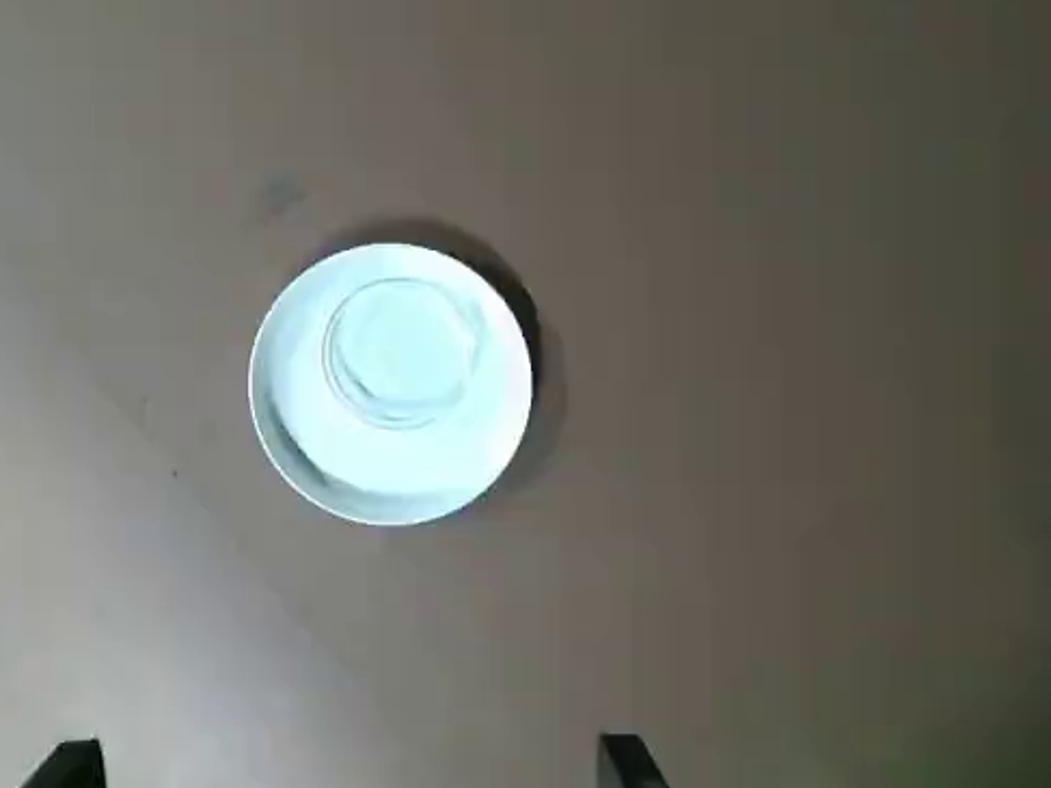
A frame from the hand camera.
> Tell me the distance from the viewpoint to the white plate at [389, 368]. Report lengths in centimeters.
55.5 centimetres.
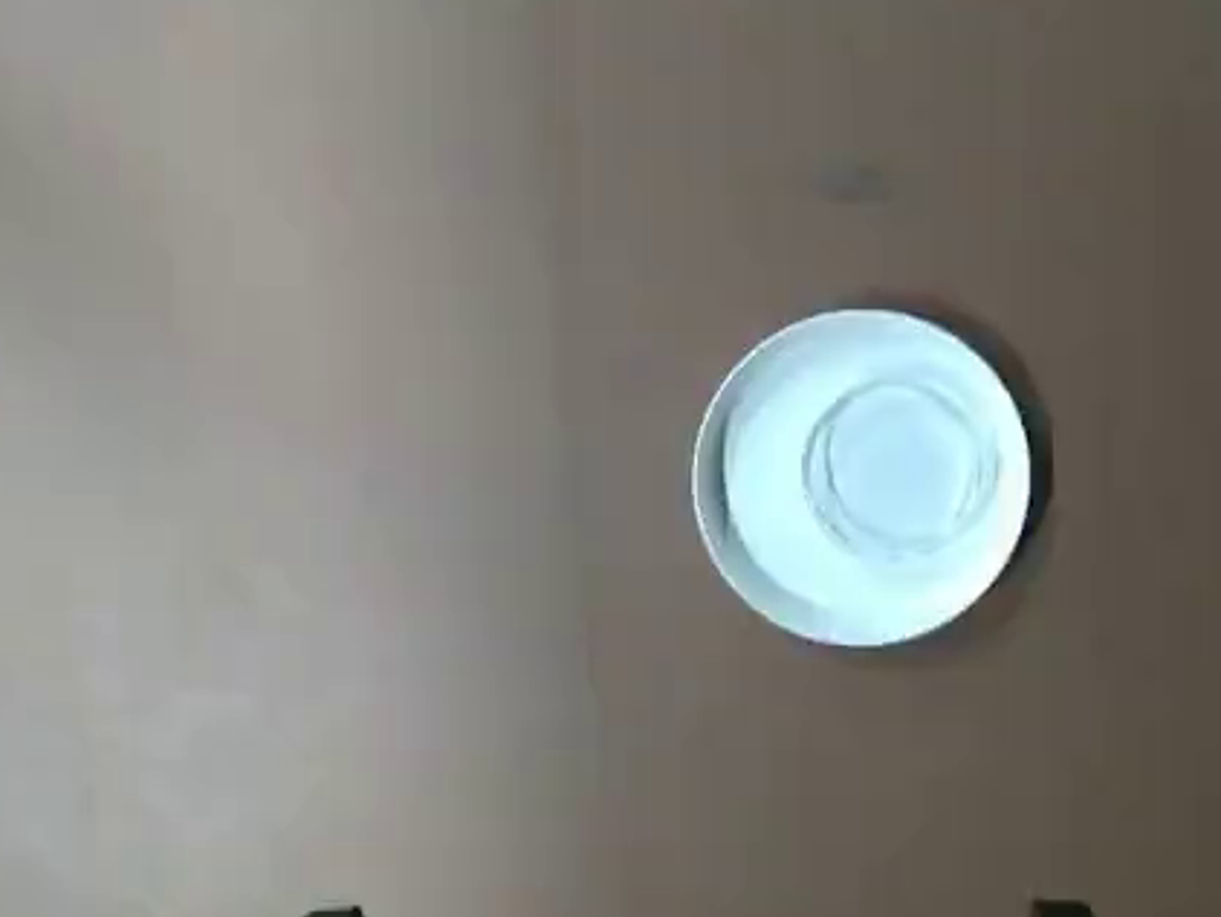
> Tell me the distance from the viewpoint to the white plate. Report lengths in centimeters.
62.3 centimetres.
